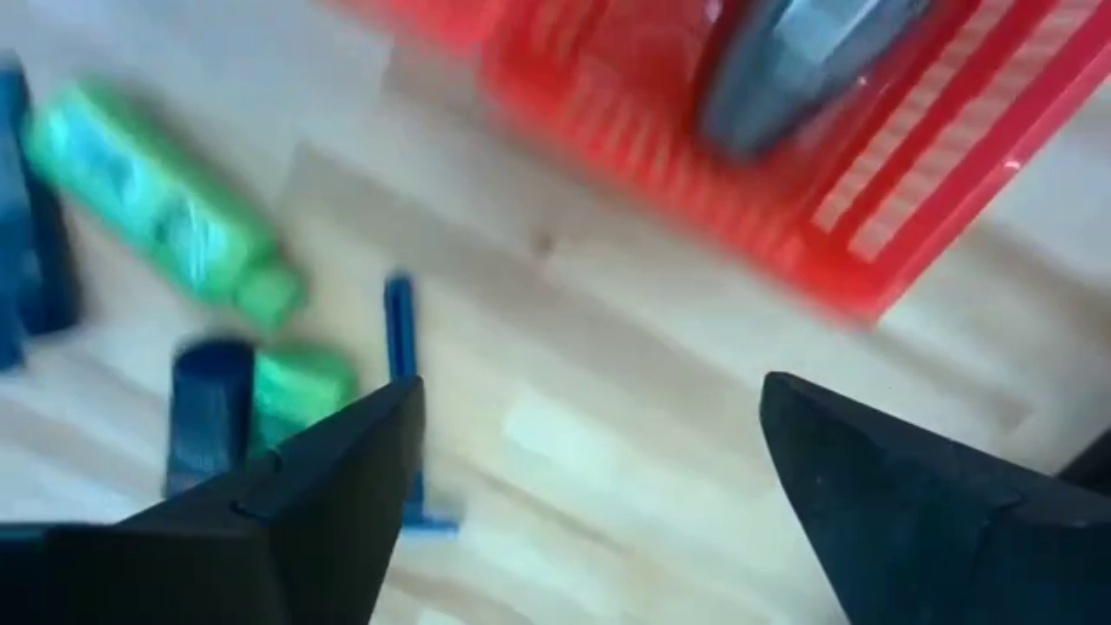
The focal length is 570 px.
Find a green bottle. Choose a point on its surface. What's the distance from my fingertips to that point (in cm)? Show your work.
Where the fingertips would meet: pixel (607, 408), depth ≈ 10.9 cm
Green bottle: pixel (98, 148), depth ≈ 17.9 cm
Forward = object depth − fingertip depth = 17.9 − 10.9 = 7.0 cm
Right of the fingertips ≈ -15.6 cm
Down from the fingertips ≈ -7.1 cm
Distance = √(forward² + right² + down²) = √(7.0² + (-15.6)² + (-7.1)²) = 18.5 cm
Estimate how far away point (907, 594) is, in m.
0.071
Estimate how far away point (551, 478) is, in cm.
23.6
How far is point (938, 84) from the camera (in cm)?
15.0
